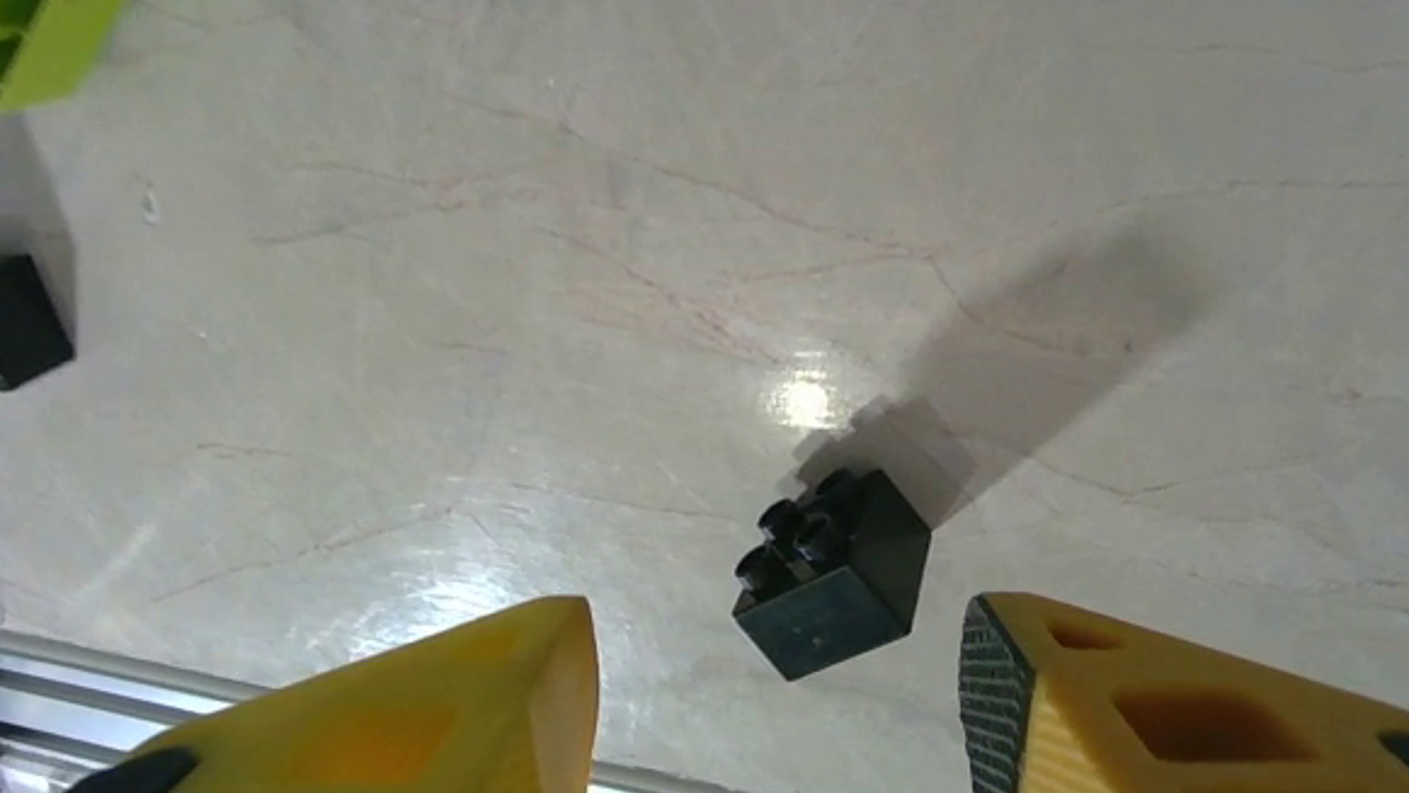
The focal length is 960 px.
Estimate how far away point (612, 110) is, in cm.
18.8
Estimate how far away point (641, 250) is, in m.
0.199
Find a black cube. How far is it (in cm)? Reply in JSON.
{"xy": [833, 580], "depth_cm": 17.9}
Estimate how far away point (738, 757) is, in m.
0.254
